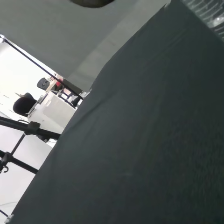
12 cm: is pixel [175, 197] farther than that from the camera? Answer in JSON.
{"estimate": true}

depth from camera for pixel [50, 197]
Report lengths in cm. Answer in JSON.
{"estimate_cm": 48.3}

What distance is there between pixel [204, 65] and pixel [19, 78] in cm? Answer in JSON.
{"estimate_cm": 796.4}

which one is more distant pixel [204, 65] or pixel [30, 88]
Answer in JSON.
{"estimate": "pixel [30, 88]"}

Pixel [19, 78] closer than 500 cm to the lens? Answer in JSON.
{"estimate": false}

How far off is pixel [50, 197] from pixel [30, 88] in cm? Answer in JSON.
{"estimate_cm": 770.0}

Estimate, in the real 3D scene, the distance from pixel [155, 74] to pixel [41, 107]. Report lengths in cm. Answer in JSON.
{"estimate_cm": 250.0}

